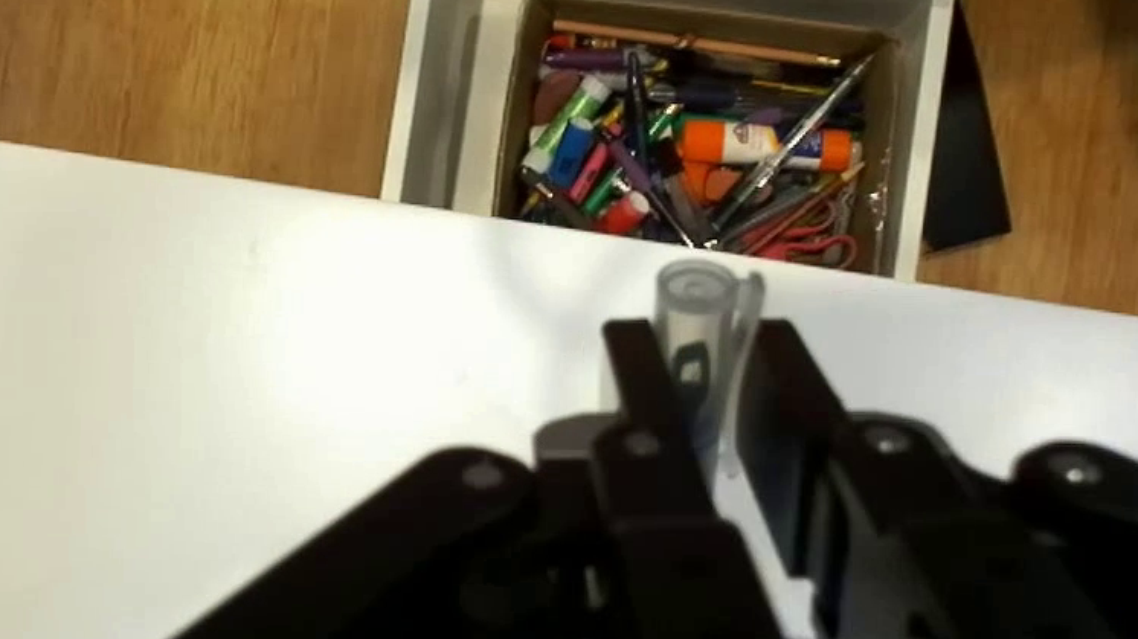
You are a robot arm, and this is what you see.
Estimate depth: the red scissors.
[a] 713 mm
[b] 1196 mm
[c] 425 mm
[a]
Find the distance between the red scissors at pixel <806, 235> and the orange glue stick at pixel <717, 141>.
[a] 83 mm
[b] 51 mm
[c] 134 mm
[a]
